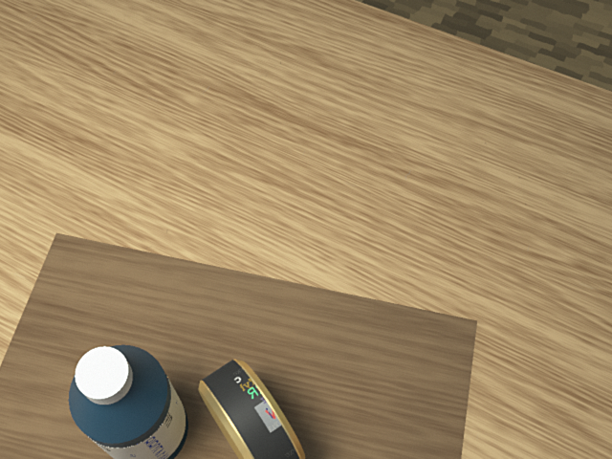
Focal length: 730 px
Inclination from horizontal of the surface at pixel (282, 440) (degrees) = 40
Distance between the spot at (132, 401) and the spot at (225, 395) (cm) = 6.3
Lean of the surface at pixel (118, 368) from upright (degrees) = 90
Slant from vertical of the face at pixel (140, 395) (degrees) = 32
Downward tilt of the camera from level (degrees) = 62
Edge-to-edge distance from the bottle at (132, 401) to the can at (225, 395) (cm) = 1.5
